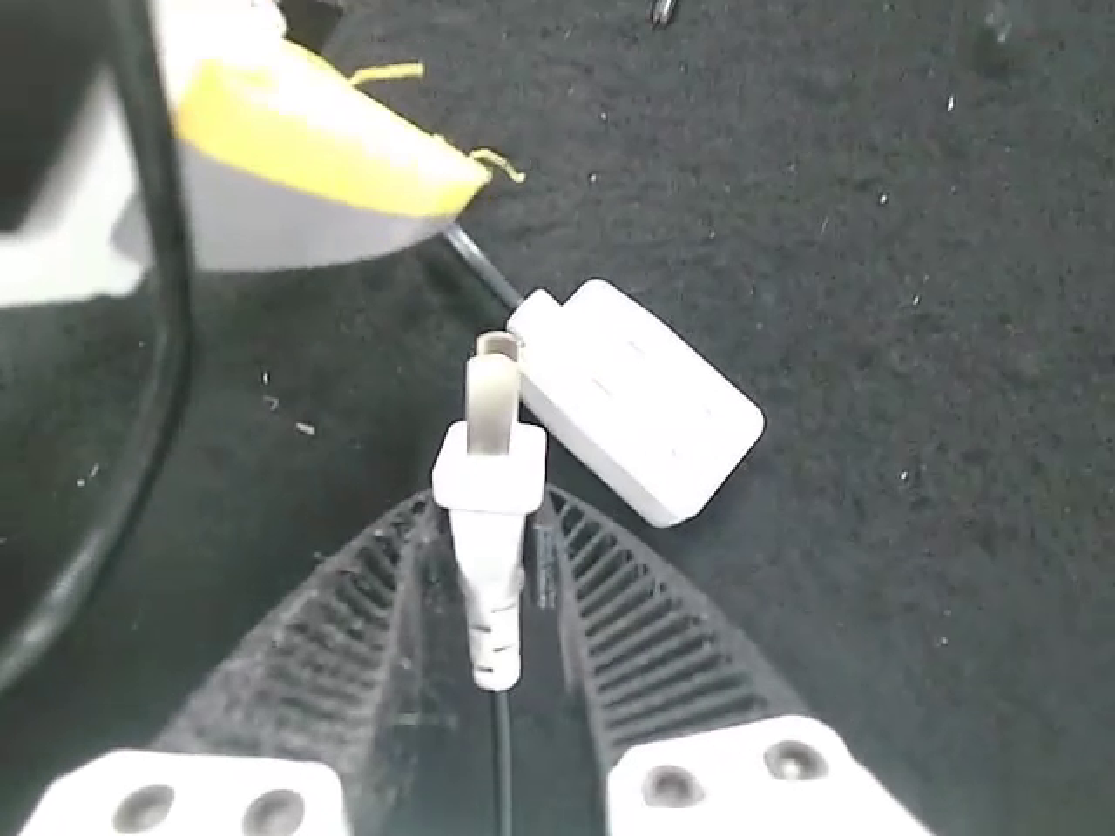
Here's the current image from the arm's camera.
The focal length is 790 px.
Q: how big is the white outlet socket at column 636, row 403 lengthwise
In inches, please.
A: My estimate is 2.1 in.
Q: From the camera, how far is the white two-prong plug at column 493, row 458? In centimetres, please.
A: Looks like 11.4 cm.
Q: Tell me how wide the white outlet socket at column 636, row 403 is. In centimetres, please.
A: I'd say 3.2 cm.
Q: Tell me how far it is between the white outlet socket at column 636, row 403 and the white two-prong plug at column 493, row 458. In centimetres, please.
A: It comes to 5.1 cm.
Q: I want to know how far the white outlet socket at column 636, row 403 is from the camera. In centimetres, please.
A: About 15.8 cm.
